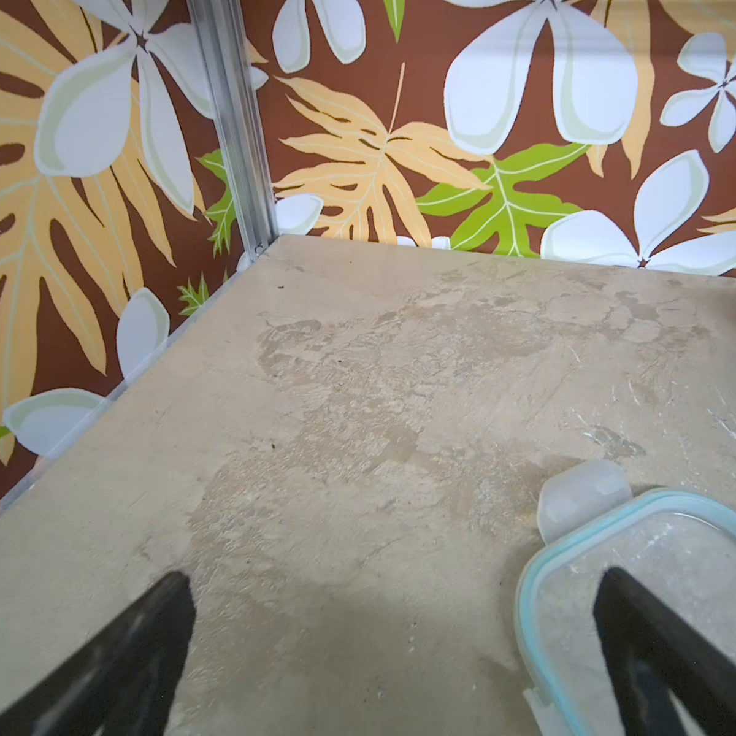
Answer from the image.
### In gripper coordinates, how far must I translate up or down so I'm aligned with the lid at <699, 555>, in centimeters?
Shift 9.6 centimetres down.

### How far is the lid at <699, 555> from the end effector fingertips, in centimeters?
Distance from the fingertips to the lid at <699, 555>: 20.6 centimetres.

